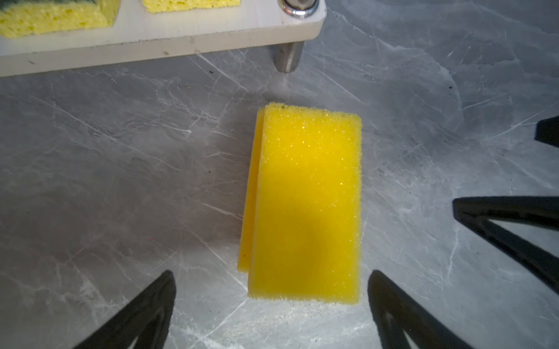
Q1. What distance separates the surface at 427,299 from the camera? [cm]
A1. 19 cm

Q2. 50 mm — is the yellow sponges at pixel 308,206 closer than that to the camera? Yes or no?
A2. no

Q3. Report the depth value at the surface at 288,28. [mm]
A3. 144 mm

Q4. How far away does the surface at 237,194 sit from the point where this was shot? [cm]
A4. 19 cm

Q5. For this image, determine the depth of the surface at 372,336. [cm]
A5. 18 cm

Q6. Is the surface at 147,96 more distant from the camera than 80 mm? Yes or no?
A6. yes

